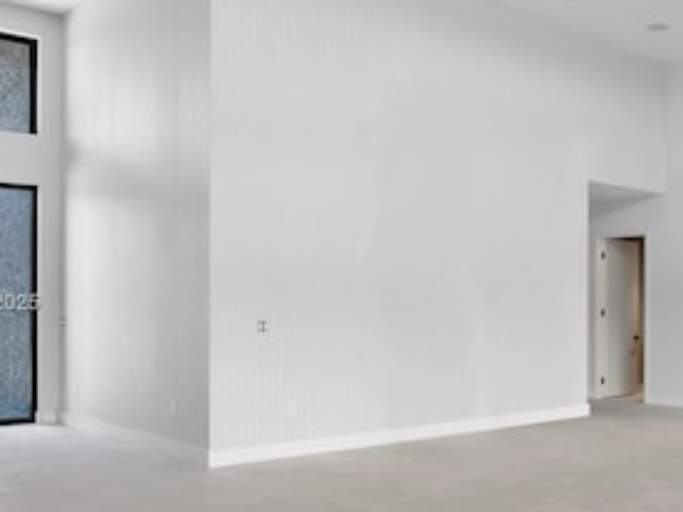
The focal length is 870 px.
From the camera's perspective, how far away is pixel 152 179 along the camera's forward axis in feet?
29.2

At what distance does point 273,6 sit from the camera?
27.2 ft

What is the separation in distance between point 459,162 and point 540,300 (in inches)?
77.2

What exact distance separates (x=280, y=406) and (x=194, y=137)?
8.29ft

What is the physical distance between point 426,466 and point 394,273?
2250mm

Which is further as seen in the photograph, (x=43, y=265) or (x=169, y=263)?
(x=43, y=265)

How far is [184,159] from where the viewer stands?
27.4 ft

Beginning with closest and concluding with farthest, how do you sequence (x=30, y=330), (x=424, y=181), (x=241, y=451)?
1. (x=241, y=451)
2. (x=424, y=181)
3. (x=30, y=330)

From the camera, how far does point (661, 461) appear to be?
23.3 ft

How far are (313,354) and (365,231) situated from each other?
134cm

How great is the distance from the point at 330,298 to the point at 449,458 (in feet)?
6.30

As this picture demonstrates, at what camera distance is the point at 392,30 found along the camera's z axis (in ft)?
29.6

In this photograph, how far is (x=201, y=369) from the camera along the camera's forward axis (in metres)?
7.87

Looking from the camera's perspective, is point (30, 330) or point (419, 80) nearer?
point (419, 80)

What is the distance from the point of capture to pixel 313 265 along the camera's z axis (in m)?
8.34

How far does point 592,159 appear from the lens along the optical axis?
423 inches

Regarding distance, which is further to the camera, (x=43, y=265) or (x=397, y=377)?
(x=43, y=265)

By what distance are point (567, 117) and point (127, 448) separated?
6.24 m

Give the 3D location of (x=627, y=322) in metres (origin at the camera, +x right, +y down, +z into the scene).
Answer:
(4.34, 1.01, 12.62)

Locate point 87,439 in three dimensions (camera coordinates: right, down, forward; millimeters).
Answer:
(-2515, 1891, 9438)

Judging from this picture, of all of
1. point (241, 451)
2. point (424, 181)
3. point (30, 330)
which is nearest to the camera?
point (241, 451)

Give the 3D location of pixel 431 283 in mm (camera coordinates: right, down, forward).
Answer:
(967, 291, 9114)

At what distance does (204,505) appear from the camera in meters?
6.09
